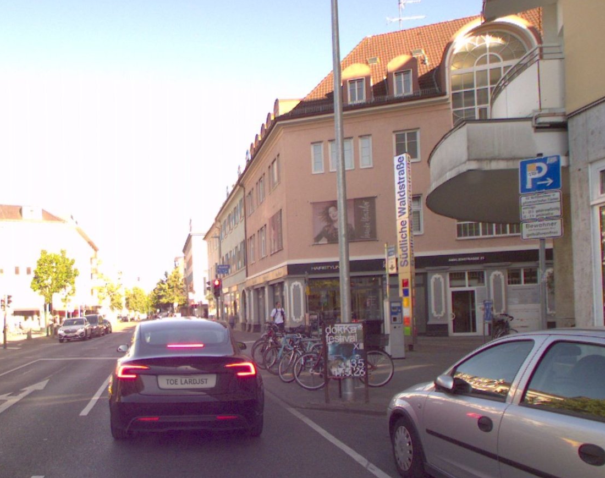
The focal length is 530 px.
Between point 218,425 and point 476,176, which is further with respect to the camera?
point 476,176

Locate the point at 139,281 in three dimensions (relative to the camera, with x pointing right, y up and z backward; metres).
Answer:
(-19.67, -4.88, -61.93)

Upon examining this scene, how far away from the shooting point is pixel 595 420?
3078mm

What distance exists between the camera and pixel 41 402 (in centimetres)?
829

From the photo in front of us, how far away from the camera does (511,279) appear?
89.8 ft

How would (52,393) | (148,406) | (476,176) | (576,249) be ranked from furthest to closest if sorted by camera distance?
(476,176) → (576,249) → (52,393) → (148,406)

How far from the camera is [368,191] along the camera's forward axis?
2828 centimetres

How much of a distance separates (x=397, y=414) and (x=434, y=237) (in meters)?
23.0

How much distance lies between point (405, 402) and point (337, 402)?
3713 millimetres

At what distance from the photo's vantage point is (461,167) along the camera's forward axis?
33.2 ft

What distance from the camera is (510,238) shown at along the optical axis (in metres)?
27.4

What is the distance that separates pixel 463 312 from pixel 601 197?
2297 cm

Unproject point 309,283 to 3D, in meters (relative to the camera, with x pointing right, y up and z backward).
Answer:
(0.12, -2.26, -28.24)

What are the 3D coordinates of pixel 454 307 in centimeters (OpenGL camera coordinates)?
(765, -379, -3179)

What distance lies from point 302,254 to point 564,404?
24.8m

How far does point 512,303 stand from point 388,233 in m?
6.08

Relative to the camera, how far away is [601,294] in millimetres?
9573

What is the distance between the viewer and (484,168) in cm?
1003

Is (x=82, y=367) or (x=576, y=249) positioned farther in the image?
(x=82, y=367)

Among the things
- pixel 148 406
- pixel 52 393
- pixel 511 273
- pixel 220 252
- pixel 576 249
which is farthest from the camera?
pixel 220 252

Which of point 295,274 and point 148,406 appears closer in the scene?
point 148,406

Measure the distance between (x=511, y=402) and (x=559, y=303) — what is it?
31.5 ft

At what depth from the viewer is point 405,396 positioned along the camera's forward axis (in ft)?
16.7
